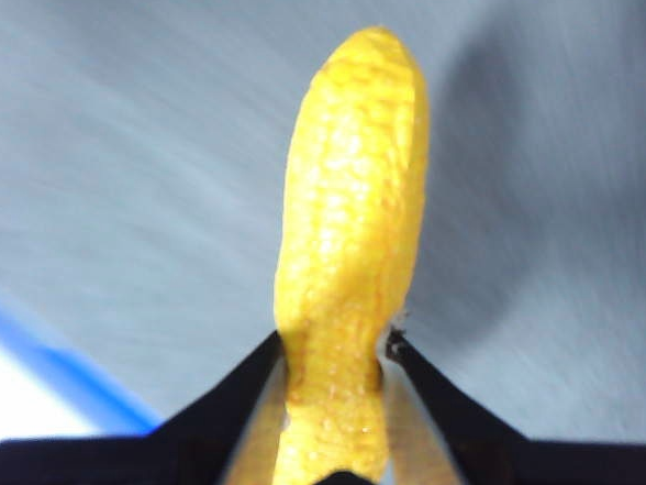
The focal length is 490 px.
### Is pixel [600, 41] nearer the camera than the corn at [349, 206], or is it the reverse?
the corn at [349, 206]

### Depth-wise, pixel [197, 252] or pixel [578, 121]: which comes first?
pixel [578, 121]

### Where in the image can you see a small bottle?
The camera can't see the small bottle from here.

